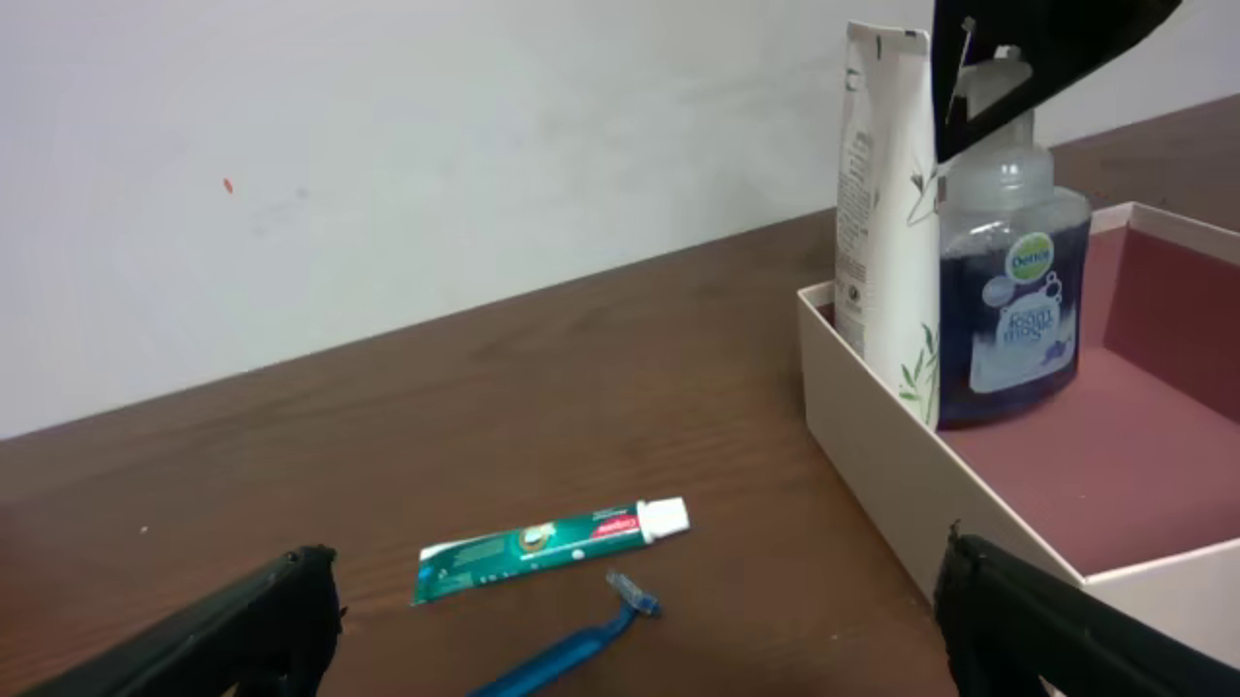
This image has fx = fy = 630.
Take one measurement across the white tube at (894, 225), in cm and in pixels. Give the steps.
Physical size ~ 4.1 cm
Edges: (837, 225), (936, 225)
Size in pixels = 936 - 837 = 99 px
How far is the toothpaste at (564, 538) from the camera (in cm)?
32.6
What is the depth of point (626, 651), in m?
0.272
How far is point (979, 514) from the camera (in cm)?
19.9
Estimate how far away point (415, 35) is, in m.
0.495
